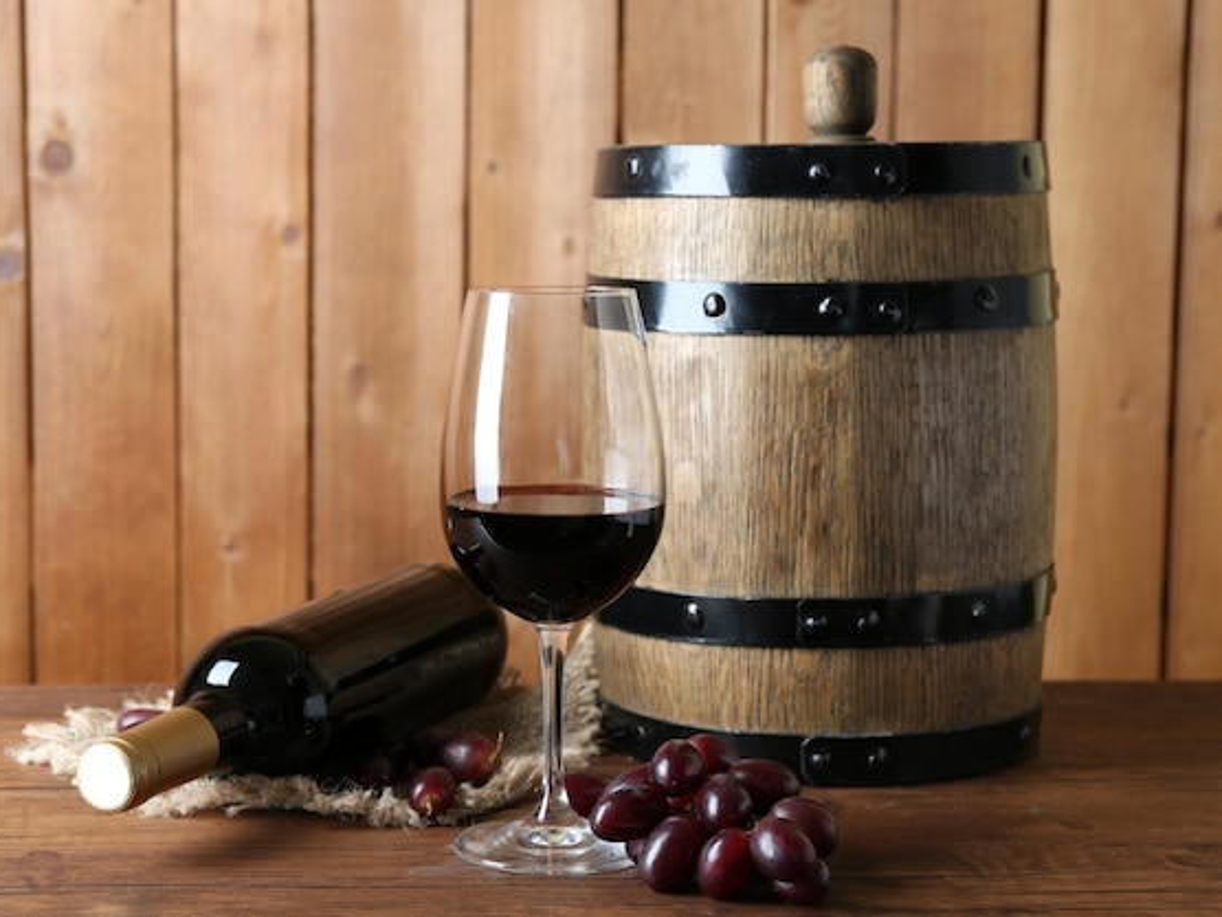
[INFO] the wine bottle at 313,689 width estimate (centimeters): 6.1
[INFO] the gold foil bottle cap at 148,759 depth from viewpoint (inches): 41.2
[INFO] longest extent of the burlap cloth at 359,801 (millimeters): 246
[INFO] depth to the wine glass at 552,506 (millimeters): 1044
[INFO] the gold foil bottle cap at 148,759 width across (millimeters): 25
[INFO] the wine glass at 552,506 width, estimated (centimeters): 7.9
